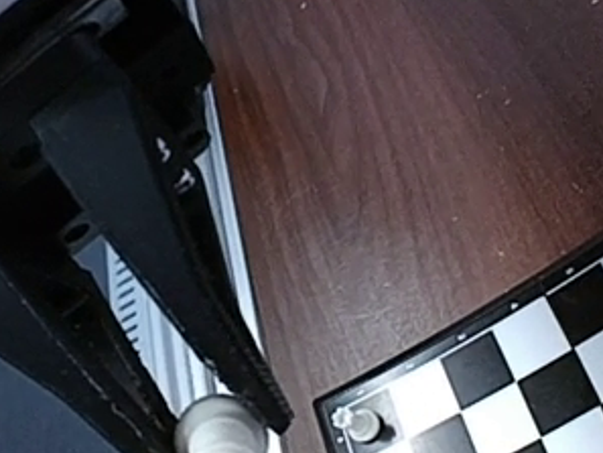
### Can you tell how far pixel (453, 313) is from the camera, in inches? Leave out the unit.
14.8

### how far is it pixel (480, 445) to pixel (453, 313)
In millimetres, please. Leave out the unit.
81

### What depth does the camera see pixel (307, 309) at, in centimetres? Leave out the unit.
43.1

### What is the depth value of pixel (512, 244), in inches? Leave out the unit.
14.7

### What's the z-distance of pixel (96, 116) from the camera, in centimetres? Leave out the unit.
12.5

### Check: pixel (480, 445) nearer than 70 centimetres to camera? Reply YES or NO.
YES

